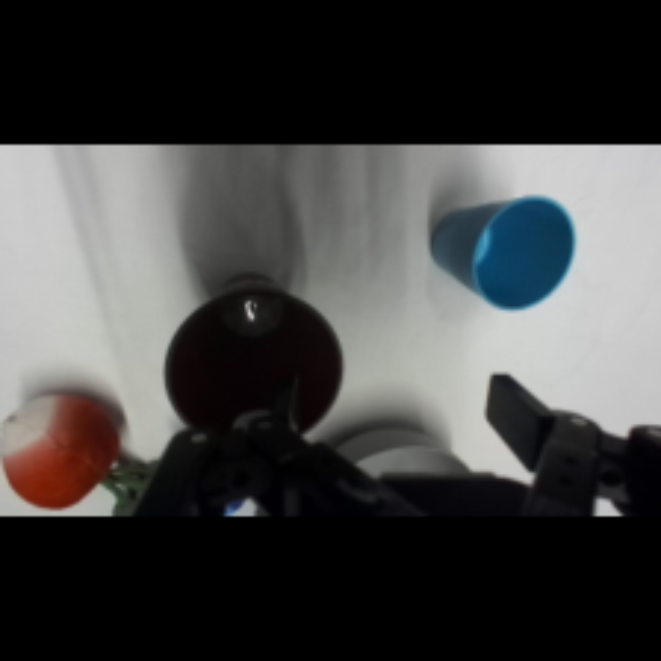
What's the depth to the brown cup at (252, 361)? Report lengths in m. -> I'd estimate 0.286 m.
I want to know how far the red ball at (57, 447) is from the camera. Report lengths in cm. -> 24.9 cm.
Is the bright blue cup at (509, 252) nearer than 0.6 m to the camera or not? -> yes
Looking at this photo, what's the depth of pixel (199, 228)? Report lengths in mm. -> The camera is 280 mm from pixel (199, 228).
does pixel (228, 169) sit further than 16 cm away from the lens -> yes
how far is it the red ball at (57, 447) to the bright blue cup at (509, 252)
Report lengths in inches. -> 14.9 in
